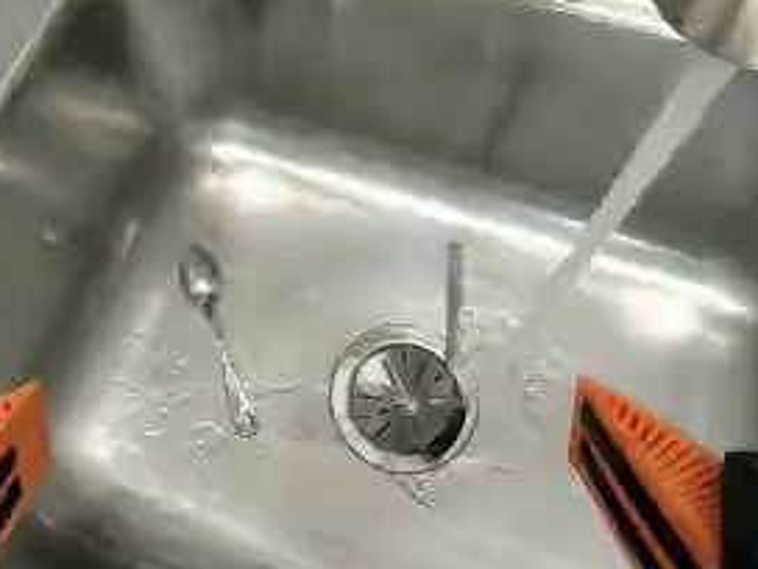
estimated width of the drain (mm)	96
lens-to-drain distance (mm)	490
